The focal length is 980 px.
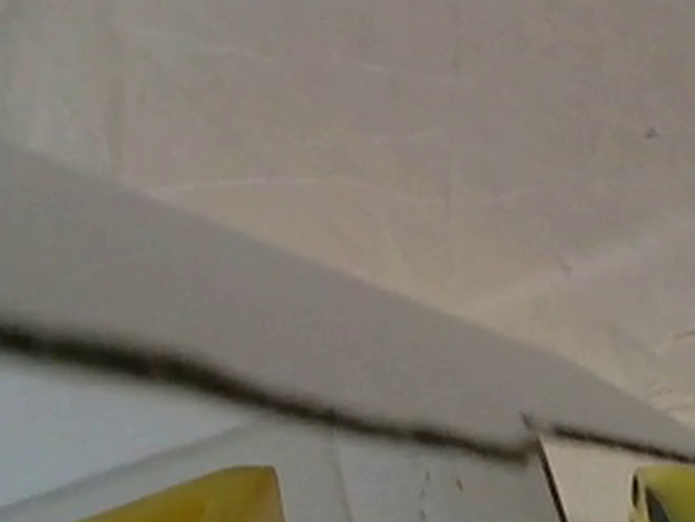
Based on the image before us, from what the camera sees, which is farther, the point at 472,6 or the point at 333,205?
the point at 333,205

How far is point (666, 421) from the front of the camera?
0.406ft

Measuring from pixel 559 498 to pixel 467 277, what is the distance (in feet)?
0.116

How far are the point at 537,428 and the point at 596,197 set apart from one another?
3.8 centimetres

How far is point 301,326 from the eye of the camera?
0.526ft

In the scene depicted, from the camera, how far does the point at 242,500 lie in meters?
0.086

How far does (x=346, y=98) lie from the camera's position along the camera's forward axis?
134 mm

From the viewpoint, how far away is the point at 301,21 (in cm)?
13.3

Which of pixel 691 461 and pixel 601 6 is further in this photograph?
pixel 691 461

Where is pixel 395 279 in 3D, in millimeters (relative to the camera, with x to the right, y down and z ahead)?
(7, 3, 144)

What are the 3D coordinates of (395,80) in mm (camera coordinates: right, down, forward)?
(6, -24, 127)

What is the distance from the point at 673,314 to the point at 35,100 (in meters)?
0.123

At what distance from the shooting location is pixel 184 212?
169mm

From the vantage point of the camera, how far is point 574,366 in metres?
0.129

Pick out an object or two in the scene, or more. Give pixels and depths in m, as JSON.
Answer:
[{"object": "box", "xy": [450, 508], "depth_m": 0.153}]

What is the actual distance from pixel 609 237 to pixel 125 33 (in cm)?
8.6

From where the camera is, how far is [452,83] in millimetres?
121

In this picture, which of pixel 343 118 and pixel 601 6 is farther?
pixel 343 118
